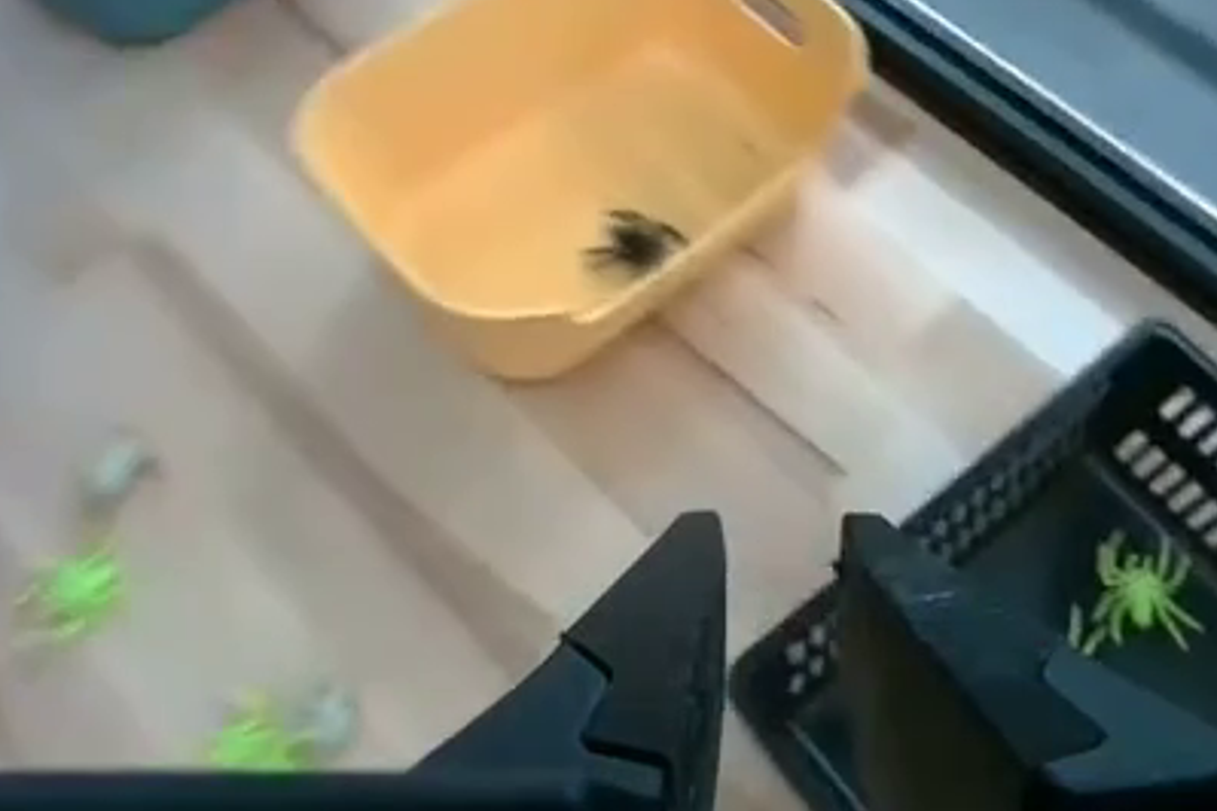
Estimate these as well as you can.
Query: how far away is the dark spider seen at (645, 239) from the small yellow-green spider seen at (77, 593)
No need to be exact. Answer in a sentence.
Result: The distance of the small yellow-green spider seen at (77, 593) from the dark spider seen at (645, 239) is about 20 cm.
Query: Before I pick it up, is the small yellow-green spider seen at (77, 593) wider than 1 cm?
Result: Yep.
